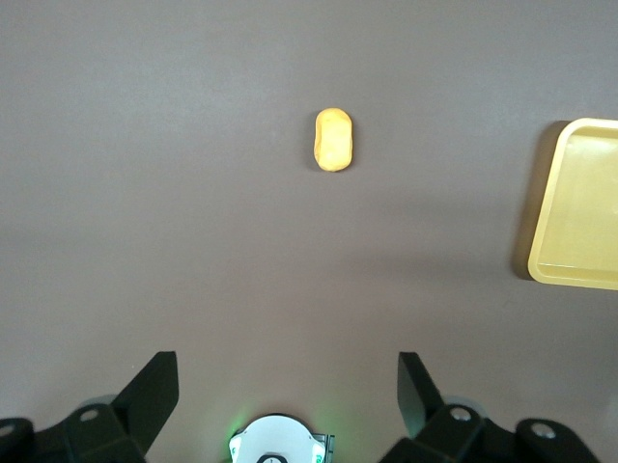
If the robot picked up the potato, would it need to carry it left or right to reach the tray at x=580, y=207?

Right.

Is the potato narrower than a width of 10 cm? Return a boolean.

True

